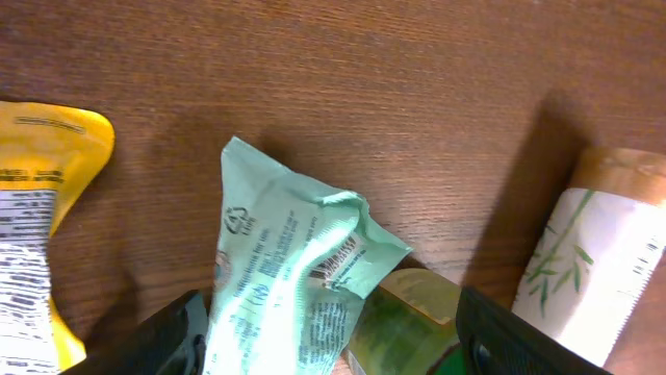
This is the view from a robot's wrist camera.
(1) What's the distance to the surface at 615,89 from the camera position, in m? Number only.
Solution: 0.217
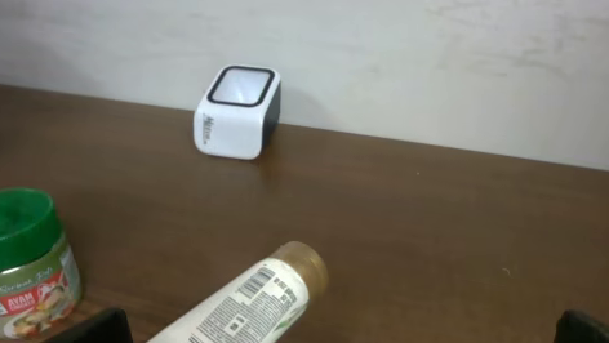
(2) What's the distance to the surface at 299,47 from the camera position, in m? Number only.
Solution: 0.603
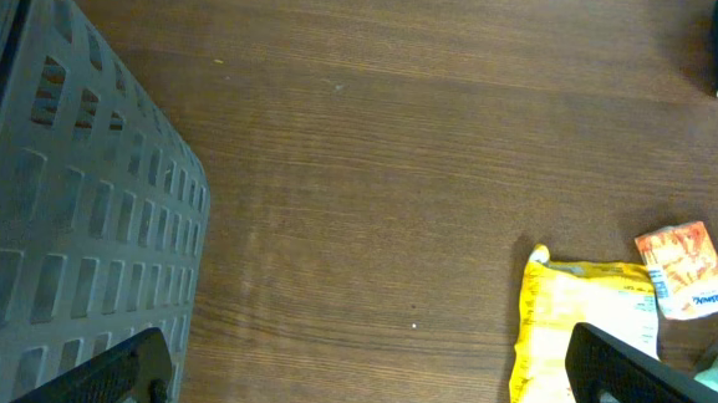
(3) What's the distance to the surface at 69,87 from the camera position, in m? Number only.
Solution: 0.174
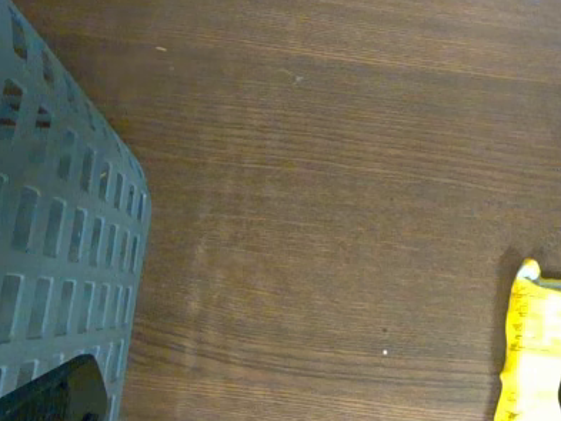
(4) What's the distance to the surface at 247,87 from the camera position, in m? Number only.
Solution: 0.416
